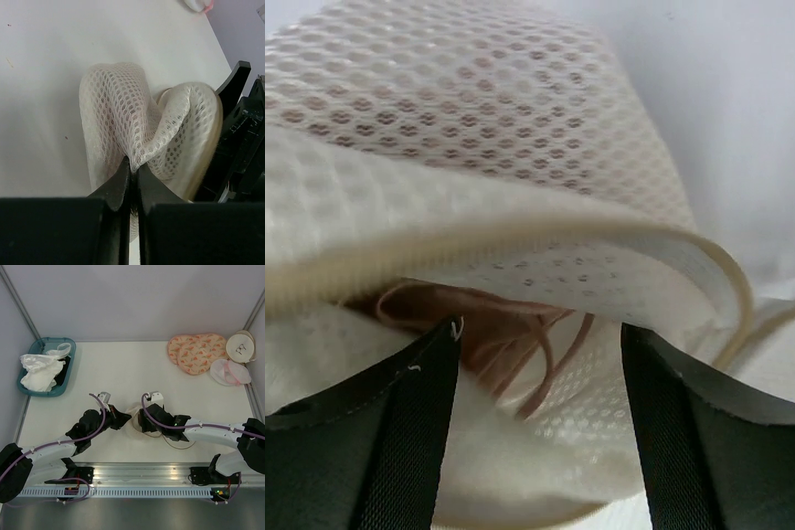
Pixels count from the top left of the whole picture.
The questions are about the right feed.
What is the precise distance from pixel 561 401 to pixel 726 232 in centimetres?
10.1

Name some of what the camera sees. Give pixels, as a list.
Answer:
- bra [493, 315]

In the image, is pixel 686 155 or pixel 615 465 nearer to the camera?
pixel 615 465

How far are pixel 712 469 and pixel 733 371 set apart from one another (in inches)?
5.15

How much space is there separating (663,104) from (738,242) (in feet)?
0.223

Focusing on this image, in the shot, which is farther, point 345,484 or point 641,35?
point 641,35

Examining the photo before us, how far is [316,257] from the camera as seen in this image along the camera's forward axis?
8.1cm

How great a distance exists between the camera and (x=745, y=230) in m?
0.182

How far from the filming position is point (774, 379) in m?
0.182

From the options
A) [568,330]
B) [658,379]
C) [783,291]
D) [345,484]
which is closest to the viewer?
[345,484]

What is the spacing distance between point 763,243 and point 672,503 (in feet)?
0.421

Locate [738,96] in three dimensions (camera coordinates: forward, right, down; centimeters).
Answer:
(17.9, 8.8, -7.1)

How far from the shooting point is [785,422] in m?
0.061

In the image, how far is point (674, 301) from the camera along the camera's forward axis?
13.2 centimetres

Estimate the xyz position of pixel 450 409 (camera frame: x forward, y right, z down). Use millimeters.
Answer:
(132, -24, 44)

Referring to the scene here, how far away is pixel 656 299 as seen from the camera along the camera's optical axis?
0.416 feet

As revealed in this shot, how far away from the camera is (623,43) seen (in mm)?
188

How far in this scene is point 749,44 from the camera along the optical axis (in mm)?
176
